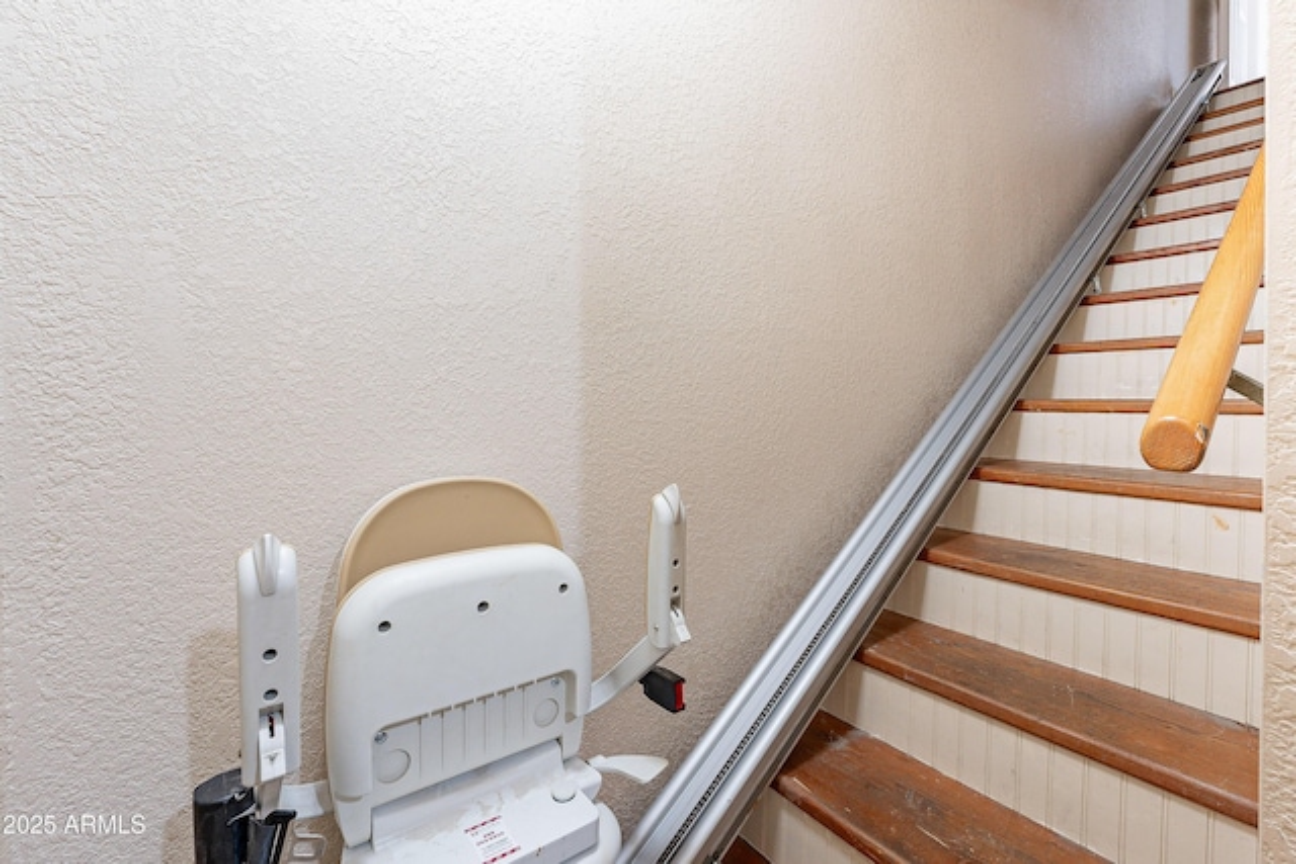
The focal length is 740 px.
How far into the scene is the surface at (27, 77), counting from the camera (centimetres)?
89.6 centimetres
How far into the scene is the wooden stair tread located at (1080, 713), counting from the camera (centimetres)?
130.4 centimetres
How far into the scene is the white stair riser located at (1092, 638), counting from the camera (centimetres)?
143.3 centimetres
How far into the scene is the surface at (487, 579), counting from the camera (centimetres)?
101.3 centimetres
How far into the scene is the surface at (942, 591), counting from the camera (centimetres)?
169.3 centimetres
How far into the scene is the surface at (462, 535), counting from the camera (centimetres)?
111.4 centimetres
